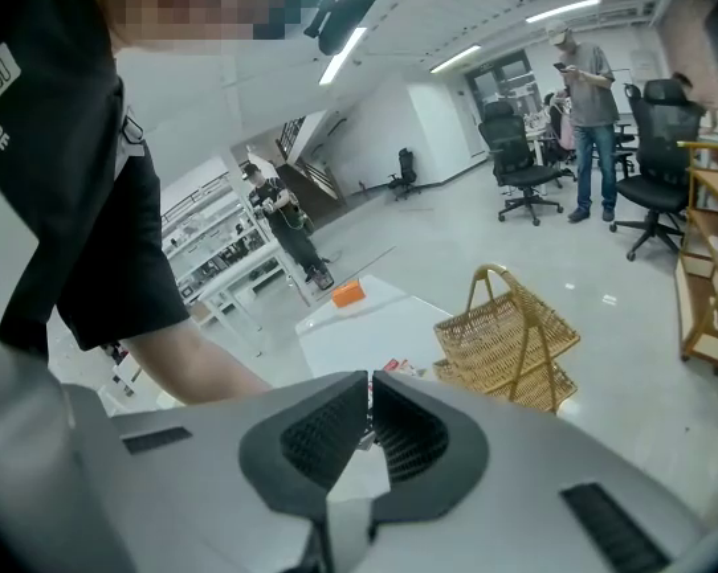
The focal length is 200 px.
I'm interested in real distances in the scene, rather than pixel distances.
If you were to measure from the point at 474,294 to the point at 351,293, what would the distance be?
0.857m

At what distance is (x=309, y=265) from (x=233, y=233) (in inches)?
71.60

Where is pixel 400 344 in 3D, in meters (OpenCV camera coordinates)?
(0.136, 0.194, 0.635)

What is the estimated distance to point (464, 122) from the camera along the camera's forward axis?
3.651 metres

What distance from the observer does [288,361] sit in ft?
5.046

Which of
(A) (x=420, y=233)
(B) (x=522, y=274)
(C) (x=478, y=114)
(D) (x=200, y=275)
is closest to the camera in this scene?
(B) (x=522, y=274)

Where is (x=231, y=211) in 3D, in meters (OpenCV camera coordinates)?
(-2.135, -1.219, 2.861)

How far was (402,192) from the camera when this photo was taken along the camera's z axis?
4.446 m

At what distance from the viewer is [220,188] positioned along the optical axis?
2599 mm

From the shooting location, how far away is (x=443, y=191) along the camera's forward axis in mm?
3484

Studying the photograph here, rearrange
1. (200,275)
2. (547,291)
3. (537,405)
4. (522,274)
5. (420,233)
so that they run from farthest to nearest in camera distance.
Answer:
(200,275) → (420,233) → (522,274) → (547,291) → (537,405)

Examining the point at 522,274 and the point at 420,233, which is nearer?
the point at 522,274

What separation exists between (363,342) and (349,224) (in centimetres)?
382.8

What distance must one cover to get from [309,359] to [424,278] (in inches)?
46.34

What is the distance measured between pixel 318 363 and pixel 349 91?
4943 millimetres

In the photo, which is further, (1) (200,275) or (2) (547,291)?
(1) (200,275)

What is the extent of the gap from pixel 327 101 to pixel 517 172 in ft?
12.697

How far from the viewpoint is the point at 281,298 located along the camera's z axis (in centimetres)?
262.7

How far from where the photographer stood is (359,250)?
2.763m

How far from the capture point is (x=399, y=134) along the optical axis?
3719 mm

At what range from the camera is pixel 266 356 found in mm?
1713

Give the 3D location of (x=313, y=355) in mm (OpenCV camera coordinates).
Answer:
(-186, 280, 780)
